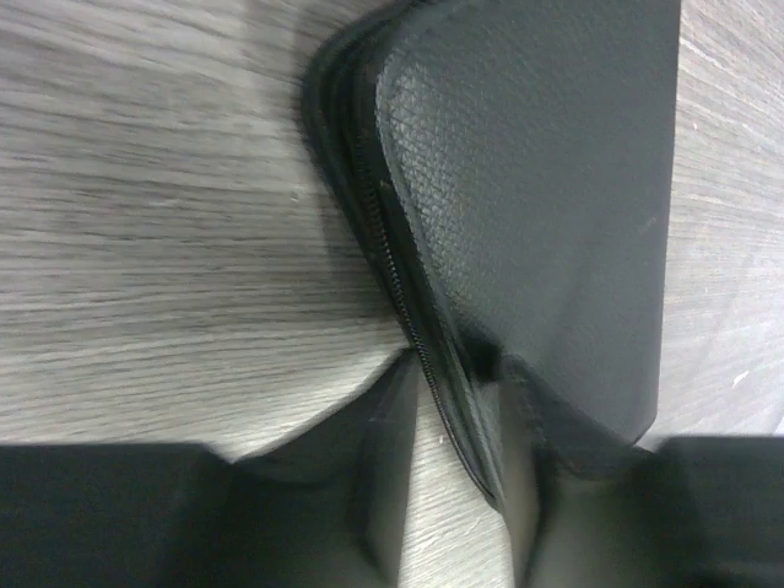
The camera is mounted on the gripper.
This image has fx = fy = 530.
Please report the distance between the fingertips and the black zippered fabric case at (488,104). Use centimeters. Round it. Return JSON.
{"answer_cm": 7}
